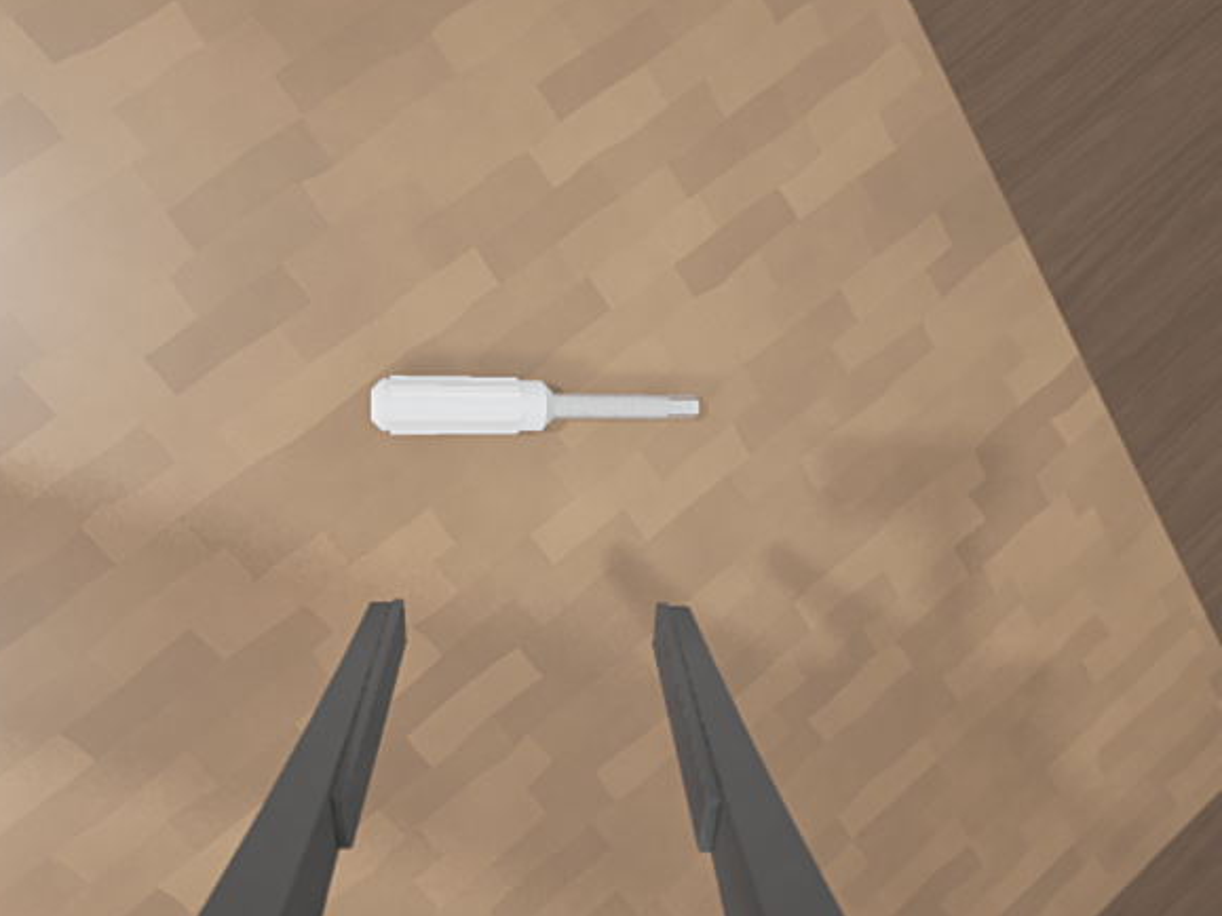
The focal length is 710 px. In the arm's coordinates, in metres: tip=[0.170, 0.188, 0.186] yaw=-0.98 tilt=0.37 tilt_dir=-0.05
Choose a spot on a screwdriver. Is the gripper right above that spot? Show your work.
Screwdriver: at (505, 406)
Spot straight below the gripper: (457, 505)
Gap right in the picture ≈ 0.012 m
Gap up in the picture ≈ 0.030 m
Picture right, in the arm's axes = (cos(yaw), sin(yaw)) = (cos(-0.98), sin(-0.98)) = (0.557, -0.830)
Picture up, in the arm's axes = (-sin(yaw), cos(yaw)) = (0.830, 0.557)
Move = gap right × picture right + gap up × picture up = 0.012 × (0.557, -0.830) + 0.030 × (0.830, 0.557) = (0.032, 0.007) m
New position = tip + move = (0.170, 0.188) + (0.032, 0.007) = (0.202, 0.195) m
Length of the move = √(0.032² + 0.007²) = 0.033 m
Lined up (within 0.02 m)? 0.033 ≥ 0.02, so no
